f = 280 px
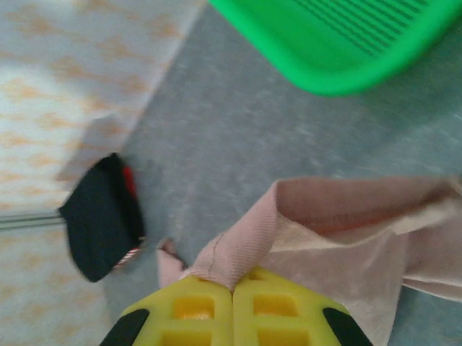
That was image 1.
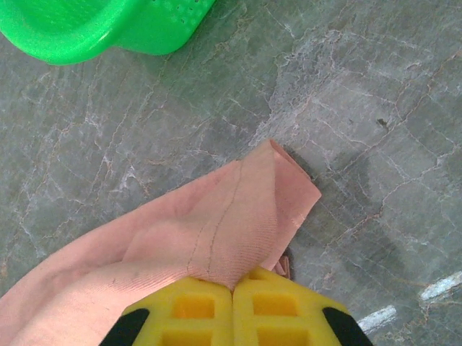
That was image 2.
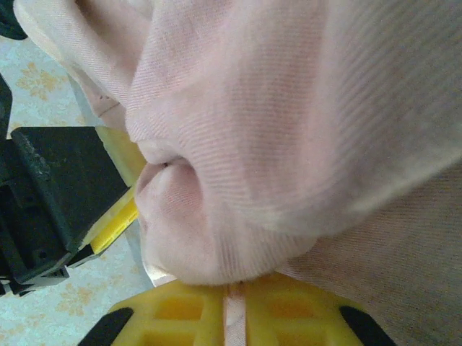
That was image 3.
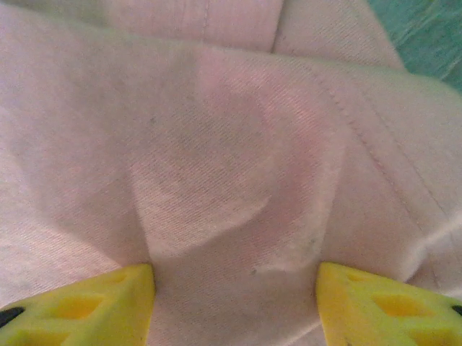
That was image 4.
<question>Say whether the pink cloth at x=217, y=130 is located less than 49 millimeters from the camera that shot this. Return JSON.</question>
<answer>{"estimate": false}</answer>
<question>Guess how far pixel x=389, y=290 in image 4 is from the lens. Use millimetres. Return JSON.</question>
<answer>{"estimate_mm": 72}</answer>
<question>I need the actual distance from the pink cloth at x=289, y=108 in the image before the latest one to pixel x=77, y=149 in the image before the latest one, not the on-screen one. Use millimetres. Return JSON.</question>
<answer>{"estimate_mm": 117}</answer>
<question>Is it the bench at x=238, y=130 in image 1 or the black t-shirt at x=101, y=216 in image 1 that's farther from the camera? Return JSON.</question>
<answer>{"estimate": "black t-shirt"}</answer>
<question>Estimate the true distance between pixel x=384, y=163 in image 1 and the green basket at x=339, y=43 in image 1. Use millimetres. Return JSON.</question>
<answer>{"estimate_mm": 133}</answer>
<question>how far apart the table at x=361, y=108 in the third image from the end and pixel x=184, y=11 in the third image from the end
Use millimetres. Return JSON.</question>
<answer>{"estimate_mm": 133}</answer>
